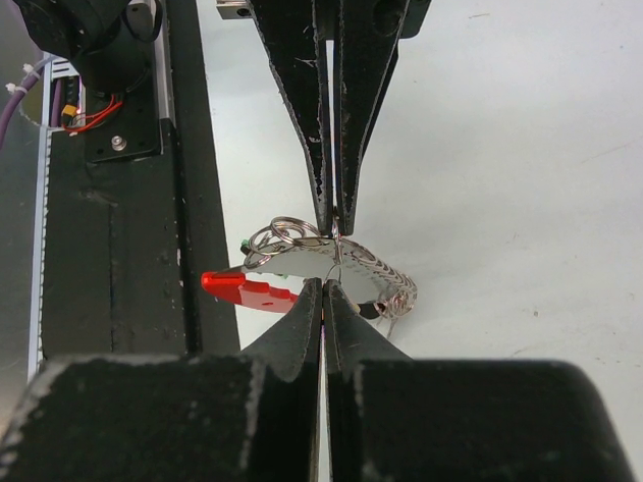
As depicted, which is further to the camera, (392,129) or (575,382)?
(392,129)

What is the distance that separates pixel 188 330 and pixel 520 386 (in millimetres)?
332

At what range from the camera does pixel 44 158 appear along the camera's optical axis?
1.293 ft

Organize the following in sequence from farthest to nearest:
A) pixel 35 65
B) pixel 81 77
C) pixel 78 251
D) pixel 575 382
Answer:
pixel 35 65 > pixel 81 77 > pixel 78 251 > pixel 575 382

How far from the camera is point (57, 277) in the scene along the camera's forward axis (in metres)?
0.351

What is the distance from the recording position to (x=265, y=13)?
11.7 cm

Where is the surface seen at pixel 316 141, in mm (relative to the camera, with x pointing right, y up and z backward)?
(-2, 37, -149)

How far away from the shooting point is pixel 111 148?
39.1 cm

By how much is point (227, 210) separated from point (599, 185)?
1.142ft

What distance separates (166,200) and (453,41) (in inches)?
13.70

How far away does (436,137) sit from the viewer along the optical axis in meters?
0.392

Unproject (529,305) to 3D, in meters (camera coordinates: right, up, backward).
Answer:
(0.175, -0.054, -0.330)

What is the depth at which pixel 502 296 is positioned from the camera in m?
0.334

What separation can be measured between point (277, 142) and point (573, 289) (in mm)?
299

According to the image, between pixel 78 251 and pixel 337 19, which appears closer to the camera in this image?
pixel 337 19

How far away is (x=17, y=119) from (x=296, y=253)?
39.1 centimetres

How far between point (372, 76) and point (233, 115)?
0.986 feet

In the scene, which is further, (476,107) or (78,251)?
(476,107)

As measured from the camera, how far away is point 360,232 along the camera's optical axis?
35.8cm

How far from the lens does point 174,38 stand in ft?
1.471

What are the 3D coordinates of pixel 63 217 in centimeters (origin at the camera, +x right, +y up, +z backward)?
(-24.1, 2.2, -37.1)

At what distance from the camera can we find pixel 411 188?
0.372m

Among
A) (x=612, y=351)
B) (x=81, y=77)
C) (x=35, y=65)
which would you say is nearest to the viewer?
(x=612, y=351)
